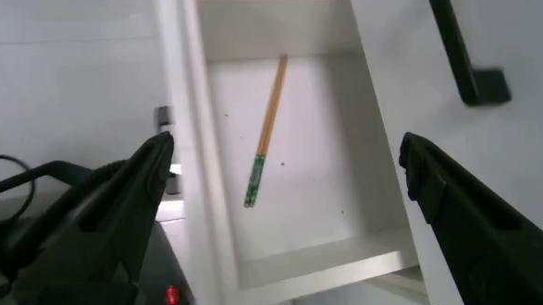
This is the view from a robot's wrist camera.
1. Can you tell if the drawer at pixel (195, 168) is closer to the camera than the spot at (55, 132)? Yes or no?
yes
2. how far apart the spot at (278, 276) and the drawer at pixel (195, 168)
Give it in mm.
132 millimetres
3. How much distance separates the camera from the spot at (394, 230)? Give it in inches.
16.2 inches
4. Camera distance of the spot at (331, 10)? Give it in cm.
36.2 centimetres
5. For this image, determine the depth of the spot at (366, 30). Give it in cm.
27.7 centimetres
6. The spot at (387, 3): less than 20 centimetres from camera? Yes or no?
no
